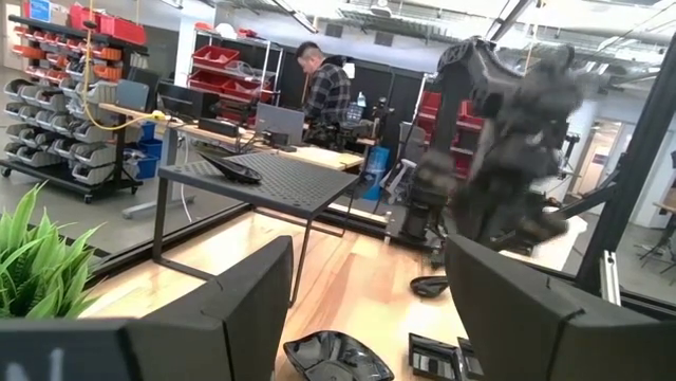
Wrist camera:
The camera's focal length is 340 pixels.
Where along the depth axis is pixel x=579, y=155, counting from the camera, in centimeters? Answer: 402.1 cm
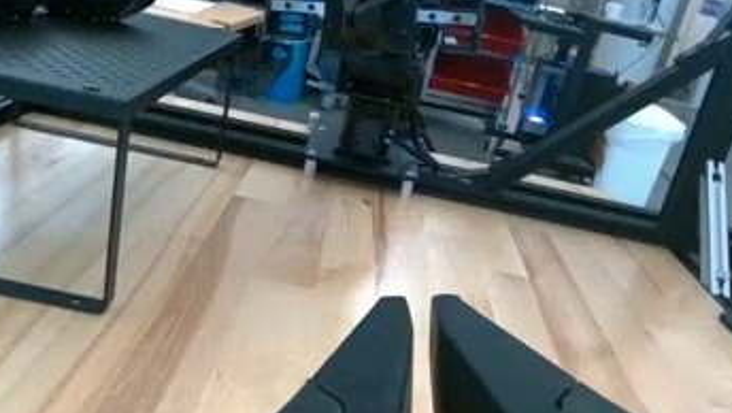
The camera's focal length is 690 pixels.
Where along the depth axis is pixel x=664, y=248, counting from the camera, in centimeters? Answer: 77.5 cm
